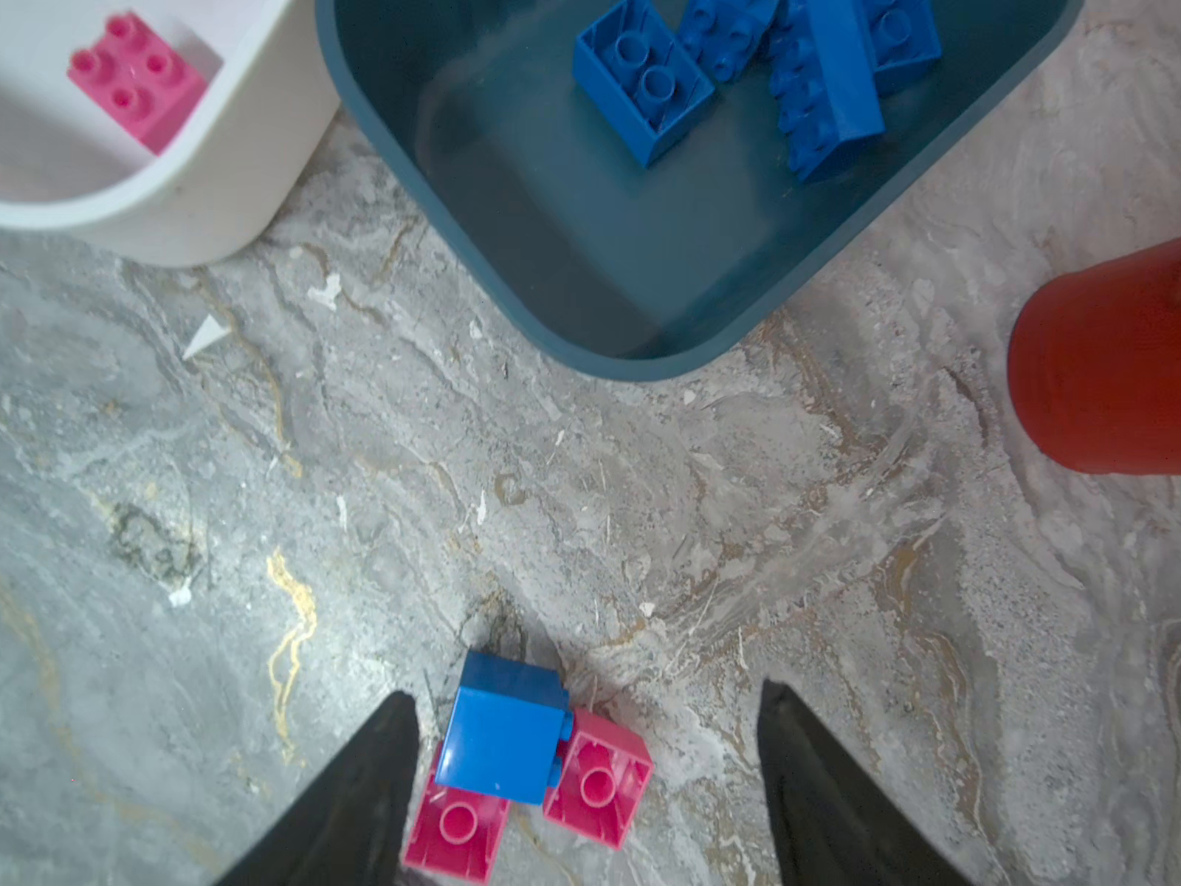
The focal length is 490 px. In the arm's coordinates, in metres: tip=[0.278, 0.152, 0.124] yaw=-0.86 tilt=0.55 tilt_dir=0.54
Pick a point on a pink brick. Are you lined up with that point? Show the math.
Pink brick: pixel (135, 78)
Going straight down, the gripper lands at: (547, 586)
Gap right in the image ≈ -0.148 m
Gap up in the image ≈ 0.176 m
Image right, in the arm's axes = (cos(yaw), sin(yaw)) = (cos(-0.86), sin(-0.86)) = (0.652, -0.758)
Image up, in the arm's axes = (-sin(yaw), cos(yaw)) = (0.758, 0.652)
Move = gap right × image right + gap up × image up = -0.148 × (0.652, -0.758) + 0.176 × (0.758, 0.652) = (0.037, 0.227) m
New position = tip + move = (0.278, 0.152) + (0.037, 0.227) = (0.315, 0.379) m
Length of the move = √(0.037² + 0.227²) = 0.230 m
Lined up (within 0.02 m)? 0.230 ≥ 0.02, so no
